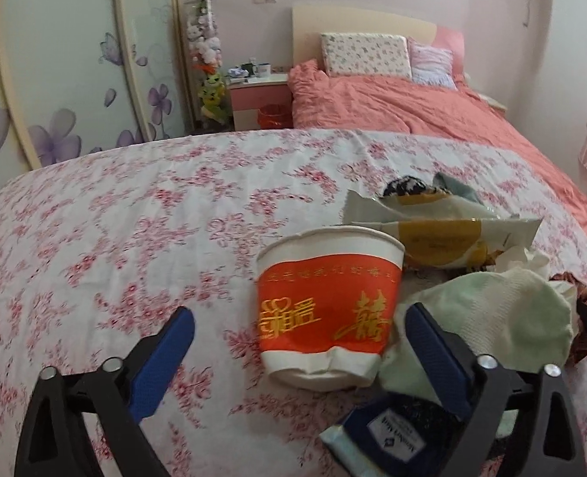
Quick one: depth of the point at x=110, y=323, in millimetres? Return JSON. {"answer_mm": 154}
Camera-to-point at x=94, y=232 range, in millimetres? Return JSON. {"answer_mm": 220}
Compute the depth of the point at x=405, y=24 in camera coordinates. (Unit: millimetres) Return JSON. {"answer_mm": 1479}
